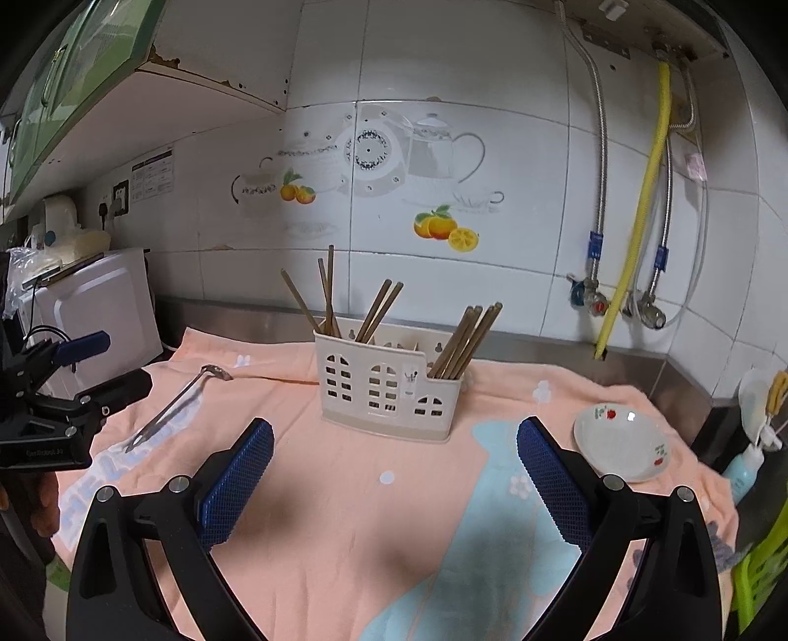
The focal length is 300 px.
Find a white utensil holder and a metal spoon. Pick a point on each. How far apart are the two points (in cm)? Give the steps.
White utensil holder: at (376, 388), depth: about 38.3 cm
Metal spoon: at (151, 426), depth: about 34.9 cm
Difference across the image: about 36.5 cm
Depth difference = 38.3 - 34.9 = 3.4 cm
Straight-line distance = sqrt(difference across the image^2 + depth difference^2) = sqrt(36.5^2 + 3.4^2) = 36.7 cm
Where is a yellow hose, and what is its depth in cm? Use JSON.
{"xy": [630, 267], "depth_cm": 36.9}
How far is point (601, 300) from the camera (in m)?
0.361
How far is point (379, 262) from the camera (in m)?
0.469
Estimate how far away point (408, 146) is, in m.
0.385
